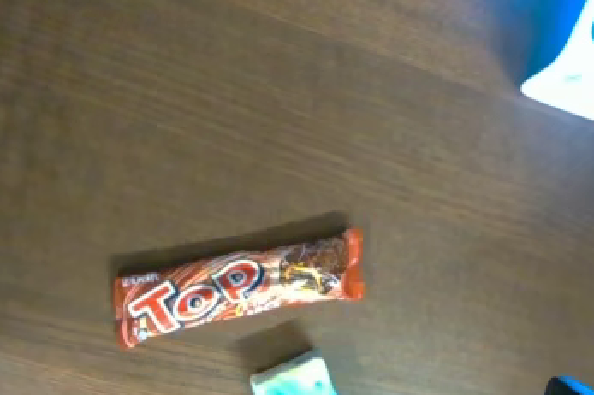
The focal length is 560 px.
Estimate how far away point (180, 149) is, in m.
0.393
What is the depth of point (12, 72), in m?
0.376
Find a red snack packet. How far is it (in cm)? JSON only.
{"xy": [219, 289], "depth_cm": 38.2}
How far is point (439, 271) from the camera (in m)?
0.423
